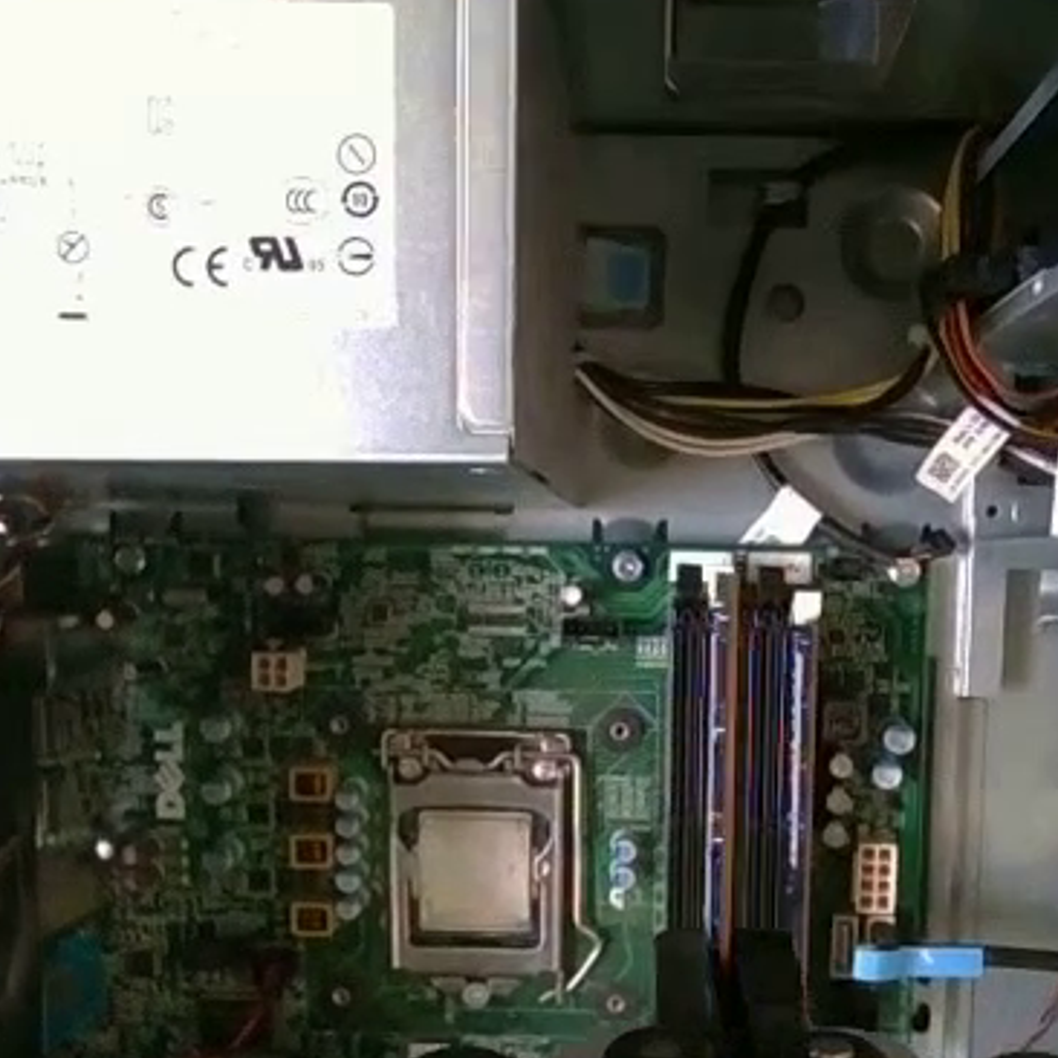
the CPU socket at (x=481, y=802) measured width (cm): 5.0
